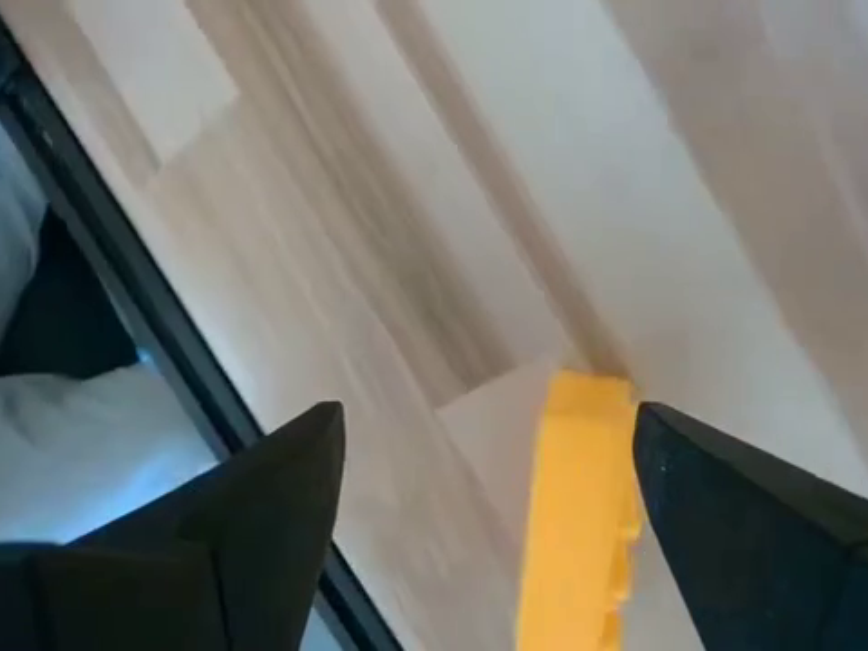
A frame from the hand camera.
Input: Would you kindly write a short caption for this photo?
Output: Gripper above a yellow block on wood
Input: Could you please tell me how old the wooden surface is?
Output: I can't tell the age of the wooden surface from a photo.
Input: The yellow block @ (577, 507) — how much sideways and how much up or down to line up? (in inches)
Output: Translate 0.7 inches right and 0.8 inches down.
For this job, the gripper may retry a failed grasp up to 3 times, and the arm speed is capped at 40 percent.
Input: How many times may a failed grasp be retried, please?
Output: A failed grasp may be retried up to 3 times.
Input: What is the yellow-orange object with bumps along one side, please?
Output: A toy building block
